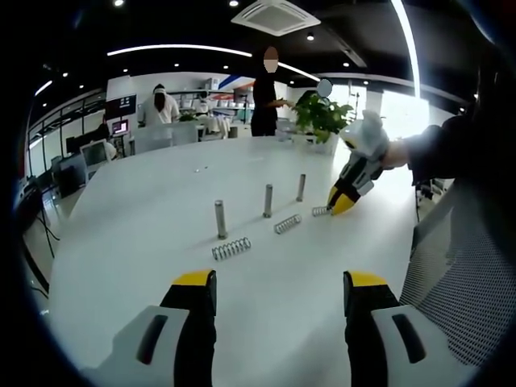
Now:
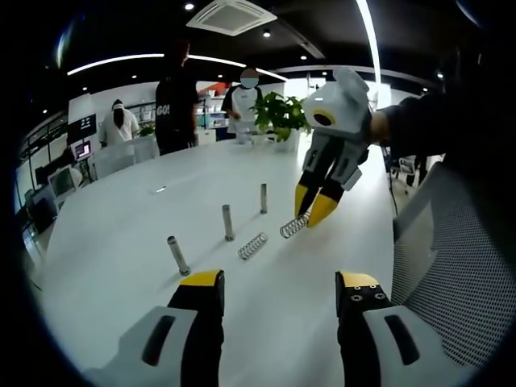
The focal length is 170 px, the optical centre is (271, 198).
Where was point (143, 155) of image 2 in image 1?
[181, 139]
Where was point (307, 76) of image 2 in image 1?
[349, 83]
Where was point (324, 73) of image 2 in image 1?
[365, 82]
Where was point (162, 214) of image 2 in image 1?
[203, 189]
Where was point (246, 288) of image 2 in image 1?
[277, 257]
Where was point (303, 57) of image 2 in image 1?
[346, 64]
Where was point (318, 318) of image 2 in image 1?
[338, 292]
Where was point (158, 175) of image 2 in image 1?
[199, 157]
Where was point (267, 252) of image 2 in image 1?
[299, 232]
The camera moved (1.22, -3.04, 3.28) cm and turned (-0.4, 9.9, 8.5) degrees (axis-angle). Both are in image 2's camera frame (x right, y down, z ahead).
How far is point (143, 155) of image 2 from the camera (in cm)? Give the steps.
In image 1: (181, 139)
Lens distortion: too large to triangulate
Depth by eye ≈ 82.5 cm
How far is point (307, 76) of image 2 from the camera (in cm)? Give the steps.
In image 1: (349, 83)
Lens distortion: too large to triangulate
Depth by eye ≈ 384.8 cm
